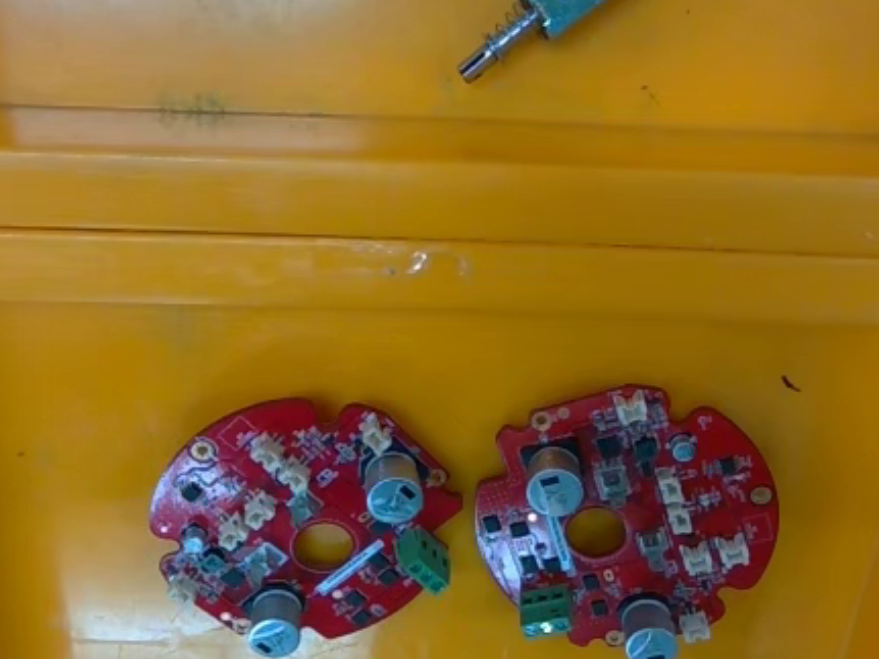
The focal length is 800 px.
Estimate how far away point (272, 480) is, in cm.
24.2
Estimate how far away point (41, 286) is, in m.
0.164
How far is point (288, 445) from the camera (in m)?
0.238
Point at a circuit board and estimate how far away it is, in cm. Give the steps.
Pixel: (696, 507)
Endpoints: (476, 515), (778, 515)
Size in the image = 778 − 476 = 302 px
Actual size ≈ 9.2 cm
Distance = focal length × actual size / size in the image = 800 × 9.2 / 302 = 24.4 cm
